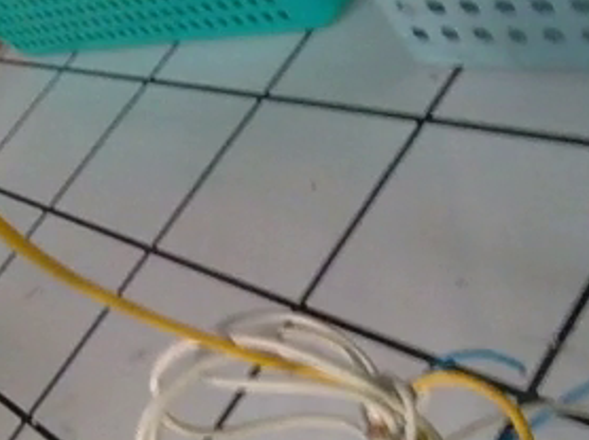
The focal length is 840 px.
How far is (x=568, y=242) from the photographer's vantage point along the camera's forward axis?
0.302 metres

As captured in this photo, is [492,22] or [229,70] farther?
[229,70]

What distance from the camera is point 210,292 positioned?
36.8 cm

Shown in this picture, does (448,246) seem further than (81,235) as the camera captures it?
No

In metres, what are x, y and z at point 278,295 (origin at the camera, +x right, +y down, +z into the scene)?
(-0.007, 0.031, 0.349)

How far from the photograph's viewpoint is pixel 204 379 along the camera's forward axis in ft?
1.110

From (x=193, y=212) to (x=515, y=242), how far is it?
0.160 meters

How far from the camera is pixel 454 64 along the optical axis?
38.0cm

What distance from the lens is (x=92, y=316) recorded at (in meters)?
0.396

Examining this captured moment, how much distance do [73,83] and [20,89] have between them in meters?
0.061

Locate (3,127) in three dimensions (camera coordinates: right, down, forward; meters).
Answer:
(-0.202, -0.064, 0.564)

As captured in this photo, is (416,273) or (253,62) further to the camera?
(253,62)

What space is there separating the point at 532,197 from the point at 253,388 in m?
0.125

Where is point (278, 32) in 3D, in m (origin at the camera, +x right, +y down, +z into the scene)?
(-0.010, -0.101, 0.464)

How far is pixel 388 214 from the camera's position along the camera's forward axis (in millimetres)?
348

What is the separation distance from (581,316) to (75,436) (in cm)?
20.9

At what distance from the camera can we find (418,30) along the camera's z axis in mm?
370

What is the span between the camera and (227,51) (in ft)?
1.579

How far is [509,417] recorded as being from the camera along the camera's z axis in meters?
0.270

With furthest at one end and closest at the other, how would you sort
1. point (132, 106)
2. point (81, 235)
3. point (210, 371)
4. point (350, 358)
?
point (132, 106), point (81, 235), point (210, 371), point (350, 358)

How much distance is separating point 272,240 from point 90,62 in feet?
0.833

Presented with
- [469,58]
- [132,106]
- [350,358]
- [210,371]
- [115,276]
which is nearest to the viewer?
[350,358]
